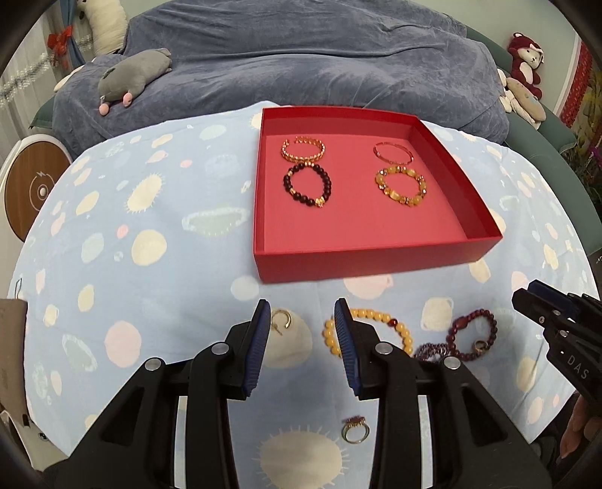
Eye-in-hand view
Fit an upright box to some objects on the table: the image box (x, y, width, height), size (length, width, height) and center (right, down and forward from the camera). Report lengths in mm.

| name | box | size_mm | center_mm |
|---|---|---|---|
| red box | [253, 106, 249, 177] | [250, 248, 50] | [78, -87, 244] |

